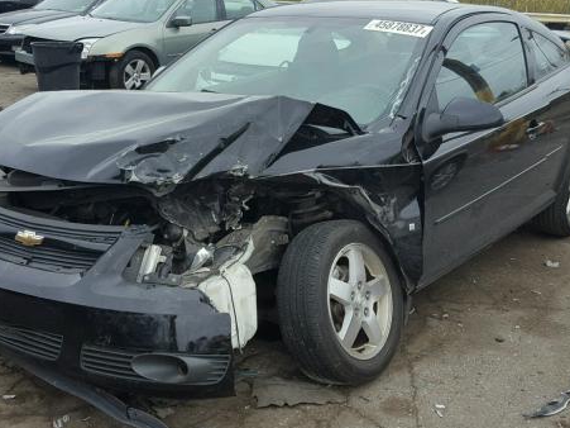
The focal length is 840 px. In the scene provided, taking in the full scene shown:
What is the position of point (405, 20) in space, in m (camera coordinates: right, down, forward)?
(0.63, -1.02, 4.42)

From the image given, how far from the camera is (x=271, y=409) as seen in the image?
3474 millimetres

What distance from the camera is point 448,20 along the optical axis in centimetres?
445

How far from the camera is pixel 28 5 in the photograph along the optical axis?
1576 cm

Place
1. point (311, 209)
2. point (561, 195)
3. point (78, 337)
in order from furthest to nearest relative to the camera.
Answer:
point (561, 195) > point (311, 209) > point (78, 337)

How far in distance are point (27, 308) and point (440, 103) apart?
2230 mm

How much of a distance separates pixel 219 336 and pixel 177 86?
2.02m

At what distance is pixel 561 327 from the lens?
4.41m

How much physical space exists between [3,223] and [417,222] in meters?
1.83

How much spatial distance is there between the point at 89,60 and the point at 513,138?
7.01 metres

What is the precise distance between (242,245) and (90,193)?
25.6 inches

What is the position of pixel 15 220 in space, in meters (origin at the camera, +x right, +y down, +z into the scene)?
(-1.08, 0.03, 3.30)

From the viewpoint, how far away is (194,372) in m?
3.03

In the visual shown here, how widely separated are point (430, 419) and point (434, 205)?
1.02 meters

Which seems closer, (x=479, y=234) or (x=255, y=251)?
(x=255, y=251)

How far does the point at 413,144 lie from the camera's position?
3.86 meters

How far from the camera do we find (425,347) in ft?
13.5

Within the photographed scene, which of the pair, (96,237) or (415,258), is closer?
(96,237)

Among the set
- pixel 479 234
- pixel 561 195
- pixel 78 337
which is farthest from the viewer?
pixel 561 195

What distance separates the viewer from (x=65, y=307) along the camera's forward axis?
2.99 meters

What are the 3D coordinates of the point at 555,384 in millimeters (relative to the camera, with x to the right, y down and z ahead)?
(1195, 752, 3795)

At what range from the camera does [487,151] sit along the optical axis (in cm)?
436

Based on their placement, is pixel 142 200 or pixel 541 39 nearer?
pixel 142 200
